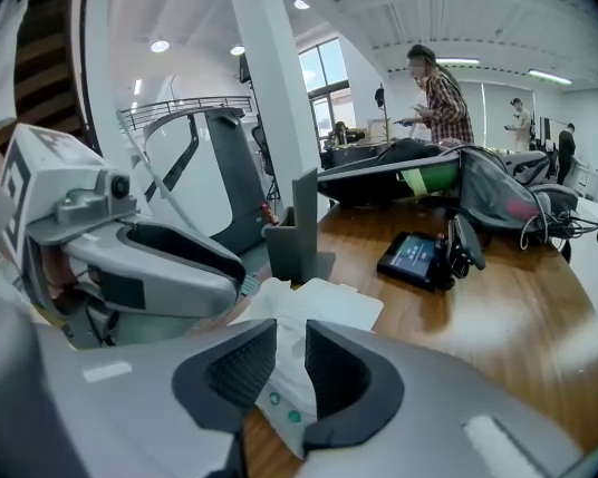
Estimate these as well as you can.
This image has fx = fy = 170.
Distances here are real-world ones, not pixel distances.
The vector from the spot at x=360, y=237 to the spot at x=158, y=166 has a length of 110.8 centimeters.
The distance from the spot at x=354, y=109 to the spot at x=397, y=114 is 134.8 centimeters.
The picture puts the spot at x=277, y=249 at a depth of 24.7 centimeters.
